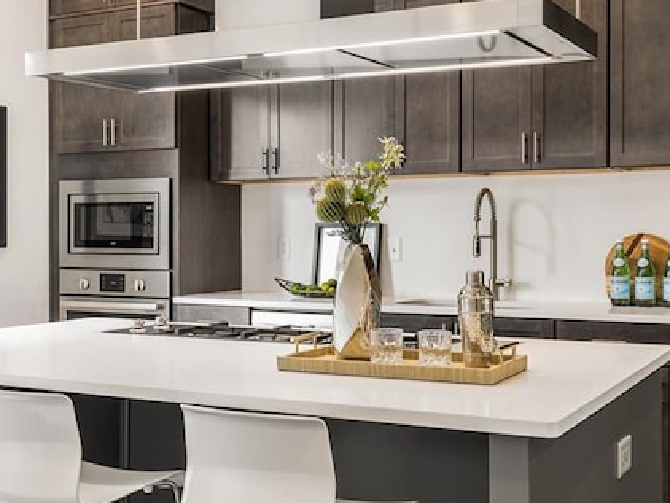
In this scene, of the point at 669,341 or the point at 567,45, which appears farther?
the point at 669,341

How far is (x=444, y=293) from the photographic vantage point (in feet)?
16.5

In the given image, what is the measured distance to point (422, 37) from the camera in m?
2.67

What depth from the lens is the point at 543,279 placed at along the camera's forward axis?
479cm

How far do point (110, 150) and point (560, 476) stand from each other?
11.9ft

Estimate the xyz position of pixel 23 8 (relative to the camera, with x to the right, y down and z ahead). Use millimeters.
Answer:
(-1690, -1315, 5365)

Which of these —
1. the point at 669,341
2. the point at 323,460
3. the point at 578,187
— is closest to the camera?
the point at 323,460

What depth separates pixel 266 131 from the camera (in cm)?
515

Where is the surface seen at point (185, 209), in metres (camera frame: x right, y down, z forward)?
(-0.77, -0.22, 5.10)

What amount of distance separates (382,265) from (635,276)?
51.4 inches

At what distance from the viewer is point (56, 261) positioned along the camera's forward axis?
5.44 metres

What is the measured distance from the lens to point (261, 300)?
4846 mm

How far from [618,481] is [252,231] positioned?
325cm

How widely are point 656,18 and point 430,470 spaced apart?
2.50 metres

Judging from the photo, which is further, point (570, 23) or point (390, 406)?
point (570, 23)

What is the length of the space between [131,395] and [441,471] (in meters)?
0.84

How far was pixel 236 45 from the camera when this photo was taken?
2.94 m

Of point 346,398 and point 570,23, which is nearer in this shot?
point 346,398

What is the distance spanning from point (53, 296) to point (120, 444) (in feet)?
8.31

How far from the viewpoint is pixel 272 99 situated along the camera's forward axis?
5127 mm

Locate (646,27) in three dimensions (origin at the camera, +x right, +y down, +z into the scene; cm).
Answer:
(133, -95, 426)

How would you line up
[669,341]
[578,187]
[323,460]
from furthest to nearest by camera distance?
[578,187] → [669,341] → [323,460]

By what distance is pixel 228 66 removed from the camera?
3.23 m
